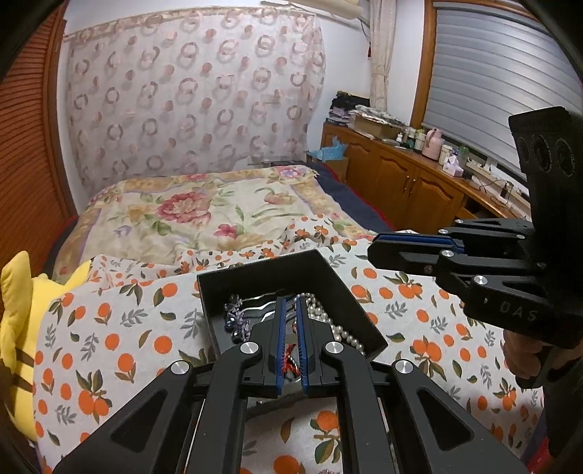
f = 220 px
Can you tell me which is farther away, the flowered bedspread at (204, 215) or the black box at (255, 272)?
Options: the flowered bedspread | the black box
the flowered bedspread
Can you tell me which is farther away, the orange-print cloth at (109, 328) or point (275, 127)?
Options: the orange-print cloth at (109, 328) | point (275, 127)
point (275, 127)
Can you tell me which is farther away, point (378, 149) or point (452, 220)?
Options: point (378, 149) | point (452, 220)
point (378, 149)
Can you tell me which is farther away, point (241, 68) or point (217, 405)?
Options: point (217, 405) | point (241, 68)
point (241, 68)
